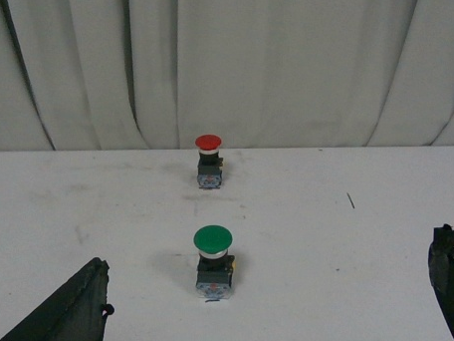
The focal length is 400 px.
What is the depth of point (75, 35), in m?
0.58
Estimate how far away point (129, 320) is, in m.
0.40
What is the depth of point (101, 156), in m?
0.69
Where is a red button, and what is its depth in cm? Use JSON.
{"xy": [207, 143], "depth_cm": 56.8}
